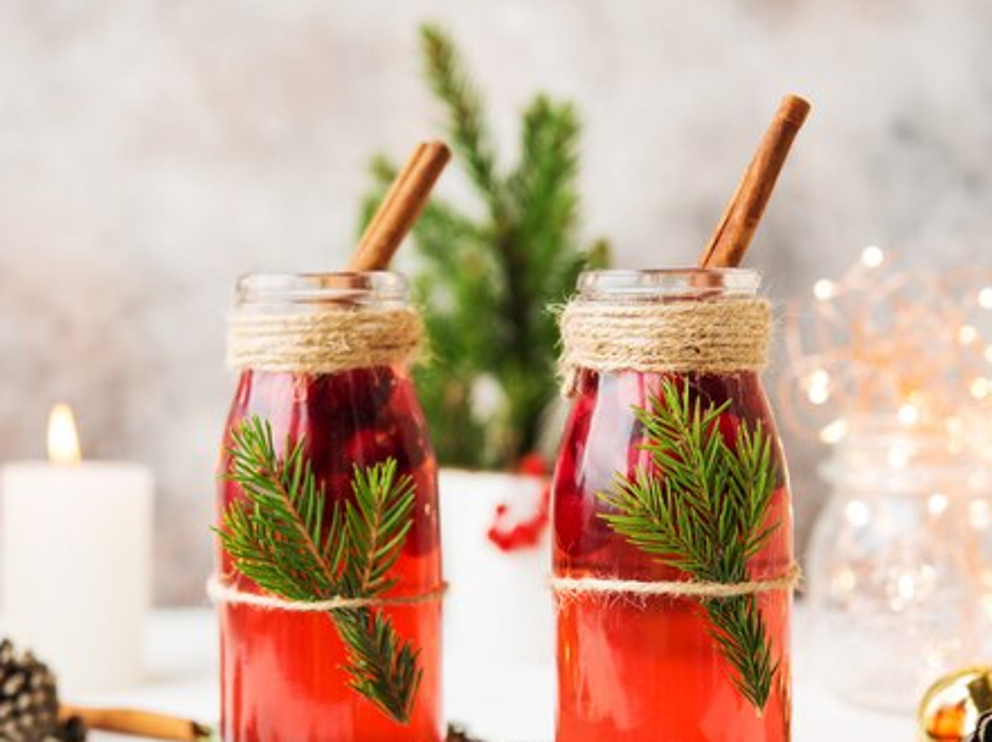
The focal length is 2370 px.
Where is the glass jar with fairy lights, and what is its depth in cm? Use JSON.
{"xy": [930, 477], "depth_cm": 77.9}
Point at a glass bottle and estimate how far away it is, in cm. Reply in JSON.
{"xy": [307, 650], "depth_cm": 63.5}
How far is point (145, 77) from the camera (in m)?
0.951
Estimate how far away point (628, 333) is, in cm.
60.9
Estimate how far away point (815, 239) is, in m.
0.959
